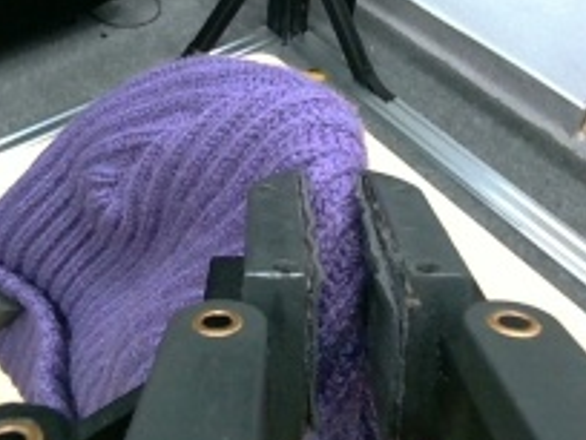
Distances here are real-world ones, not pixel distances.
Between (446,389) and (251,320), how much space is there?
1.04 inches

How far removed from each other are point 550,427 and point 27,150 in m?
0.55

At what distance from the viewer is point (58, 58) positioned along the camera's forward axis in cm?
158.7

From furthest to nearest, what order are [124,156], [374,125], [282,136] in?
[374,125] → [124,156] → [282,136]

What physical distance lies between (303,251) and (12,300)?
0.515 feet

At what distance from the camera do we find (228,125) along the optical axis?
0.13 metres

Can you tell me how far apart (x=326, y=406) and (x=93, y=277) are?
0.11 m

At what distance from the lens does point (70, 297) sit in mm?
187

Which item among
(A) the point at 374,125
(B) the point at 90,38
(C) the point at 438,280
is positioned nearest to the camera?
(C) the point at 438,280

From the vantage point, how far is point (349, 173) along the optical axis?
0.383 feet

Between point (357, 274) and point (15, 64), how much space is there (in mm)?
1683

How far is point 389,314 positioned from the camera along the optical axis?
0.08m

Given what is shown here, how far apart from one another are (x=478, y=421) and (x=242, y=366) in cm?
2.7

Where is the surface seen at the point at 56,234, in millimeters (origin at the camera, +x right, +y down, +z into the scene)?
(-71, 4, 185)

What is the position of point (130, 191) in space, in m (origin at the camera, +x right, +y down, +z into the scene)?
(-0.042, -0.007, 0.159)

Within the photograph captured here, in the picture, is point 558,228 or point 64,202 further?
point 558,228

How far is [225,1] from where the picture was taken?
1.47m

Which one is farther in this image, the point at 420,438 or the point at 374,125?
the point at 374,125

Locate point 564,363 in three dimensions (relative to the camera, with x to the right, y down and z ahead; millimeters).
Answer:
(27, 14, 64)

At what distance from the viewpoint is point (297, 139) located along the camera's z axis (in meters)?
0.12

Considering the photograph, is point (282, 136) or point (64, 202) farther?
point (64, 202)

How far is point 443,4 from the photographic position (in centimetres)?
156.7

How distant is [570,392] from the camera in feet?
0.20
